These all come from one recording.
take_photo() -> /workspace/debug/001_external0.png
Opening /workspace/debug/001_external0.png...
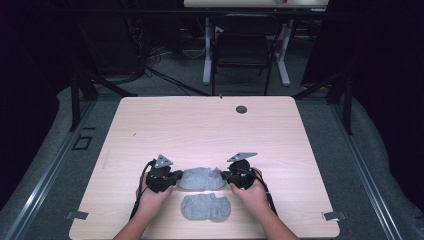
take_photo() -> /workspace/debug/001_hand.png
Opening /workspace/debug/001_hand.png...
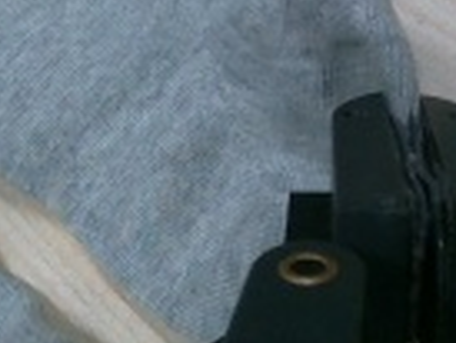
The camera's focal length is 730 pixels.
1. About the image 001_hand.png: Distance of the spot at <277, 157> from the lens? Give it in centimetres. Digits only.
12.1
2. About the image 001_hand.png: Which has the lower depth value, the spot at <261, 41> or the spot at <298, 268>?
spot at <298, 268>
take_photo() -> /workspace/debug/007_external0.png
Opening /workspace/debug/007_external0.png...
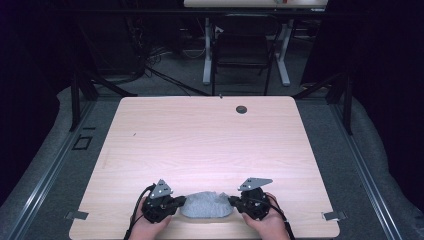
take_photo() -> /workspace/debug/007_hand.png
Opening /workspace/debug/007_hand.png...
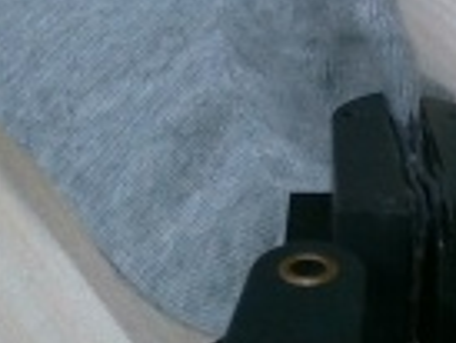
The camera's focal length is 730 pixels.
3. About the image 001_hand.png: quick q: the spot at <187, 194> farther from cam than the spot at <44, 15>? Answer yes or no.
no
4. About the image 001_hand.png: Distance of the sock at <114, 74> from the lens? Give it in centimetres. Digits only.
14.8
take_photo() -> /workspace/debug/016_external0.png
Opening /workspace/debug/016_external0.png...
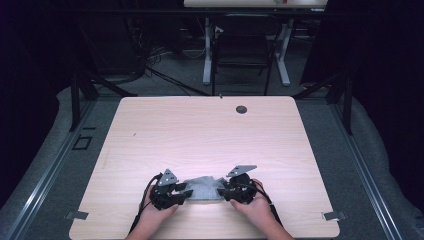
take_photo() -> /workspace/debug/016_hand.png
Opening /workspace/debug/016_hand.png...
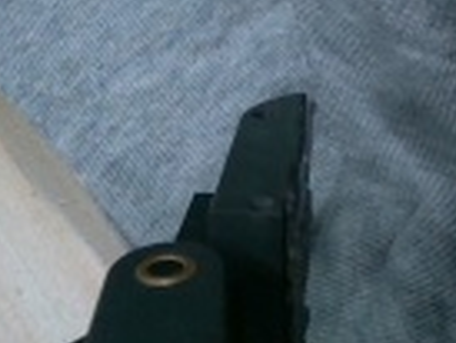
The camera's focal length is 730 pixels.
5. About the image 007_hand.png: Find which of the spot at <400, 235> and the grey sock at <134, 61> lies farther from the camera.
grey sock at <134, 61>
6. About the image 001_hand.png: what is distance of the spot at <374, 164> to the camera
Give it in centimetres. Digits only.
8.3
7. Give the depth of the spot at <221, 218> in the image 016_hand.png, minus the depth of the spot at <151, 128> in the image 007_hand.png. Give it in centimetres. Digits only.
-7.5
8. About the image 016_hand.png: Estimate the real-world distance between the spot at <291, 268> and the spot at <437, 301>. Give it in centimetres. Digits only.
2.7
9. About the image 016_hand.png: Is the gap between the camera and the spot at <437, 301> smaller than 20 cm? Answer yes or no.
yes
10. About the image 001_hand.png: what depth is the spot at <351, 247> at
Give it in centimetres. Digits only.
7.7
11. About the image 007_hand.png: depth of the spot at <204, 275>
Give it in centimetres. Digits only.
12.8
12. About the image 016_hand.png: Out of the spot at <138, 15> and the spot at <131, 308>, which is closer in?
spot at <131, 308>
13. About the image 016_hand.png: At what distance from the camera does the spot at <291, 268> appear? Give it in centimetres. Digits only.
7.4
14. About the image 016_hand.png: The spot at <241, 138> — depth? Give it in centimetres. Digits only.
8.4
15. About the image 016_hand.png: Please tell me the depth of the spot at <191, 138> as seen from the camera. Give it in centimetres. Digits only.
11.3
